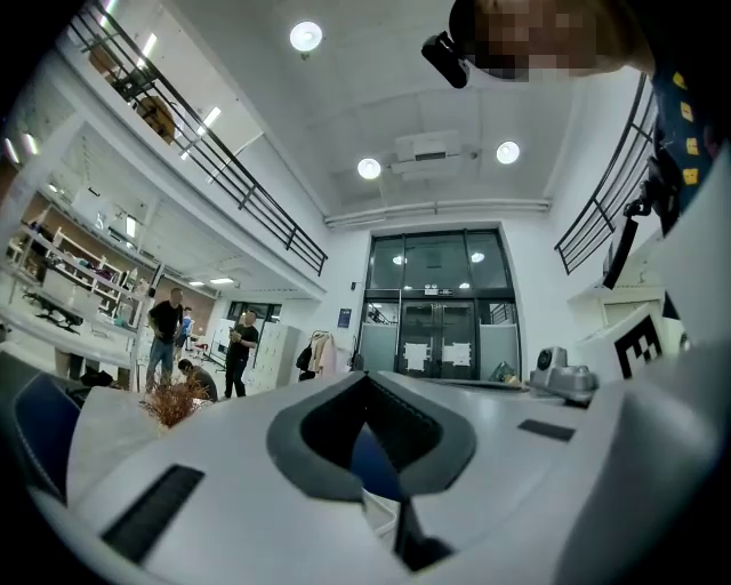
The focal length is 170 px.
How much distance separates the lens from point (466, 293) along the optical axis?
3536 millimetres

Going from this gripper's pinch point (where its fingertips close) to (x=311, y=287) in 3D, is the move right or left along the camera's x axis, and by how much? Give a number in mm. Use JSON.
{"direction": "left", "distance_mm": 1275}

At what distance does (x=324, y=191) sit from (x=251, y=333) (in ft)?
13.87

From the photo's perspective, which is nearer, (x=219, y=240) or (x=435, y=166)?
(x=219, y=240)

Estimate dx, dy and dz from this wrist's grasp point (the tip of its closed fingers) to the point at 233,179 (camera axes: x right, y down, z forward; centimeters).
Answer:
(-221.5, -192.0, 210.5)

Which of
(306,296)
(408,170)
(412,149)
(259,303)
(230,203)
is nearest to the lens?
(230,203)

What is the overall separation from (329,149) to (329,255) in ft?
9.45

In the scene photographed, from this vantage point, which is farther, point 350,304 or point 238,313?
point 238,313

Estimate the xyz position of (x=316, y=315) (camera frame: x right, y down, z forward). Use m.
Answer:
(-1.183, 0.651, 4.223)

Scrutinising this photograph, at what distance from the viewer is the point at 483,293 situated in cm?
341.7

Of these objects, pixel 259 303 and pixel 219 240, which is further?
pixel 259 303

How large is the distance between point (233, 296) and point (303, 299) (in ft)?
12.01

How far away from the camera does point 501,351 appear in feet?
9.49

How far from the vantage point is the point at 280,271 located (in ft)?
10.31

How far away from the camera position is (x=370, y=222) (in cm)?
458.5

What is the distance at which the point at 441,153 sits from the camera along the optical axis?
2.79 metres

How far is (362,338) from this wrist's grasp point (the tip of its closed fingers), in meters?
4.01

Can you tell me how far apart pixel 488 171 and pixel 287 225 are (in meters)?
5.16

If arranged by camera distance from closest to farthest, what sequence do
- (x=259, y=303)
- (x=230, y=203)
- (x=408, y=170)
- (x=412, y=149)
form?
(x=230, y=203) < (x=412, y=149) < (x=408, y=170) < (x=259, y=303)

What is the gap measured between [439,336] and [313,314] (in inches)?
118.92

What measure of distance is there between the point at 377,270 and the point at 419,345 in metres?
2.20

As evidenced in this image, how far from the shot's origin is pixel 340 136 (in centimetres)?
329.5

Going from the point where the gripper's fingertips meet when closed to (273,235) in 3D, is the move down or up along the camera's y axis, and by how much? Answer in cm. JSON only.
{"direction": "up", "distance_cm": 113.5}

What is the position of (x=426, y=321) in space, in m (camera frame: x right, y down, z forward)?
(1.372, 0.696, 3.637)

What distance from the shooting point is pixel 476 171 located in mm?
3469

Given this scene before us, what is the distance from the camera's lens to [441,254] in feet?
13.66

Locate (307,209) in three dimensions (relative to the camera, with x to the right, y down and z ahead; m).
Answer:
(-1.490, -2.134, 4.222)
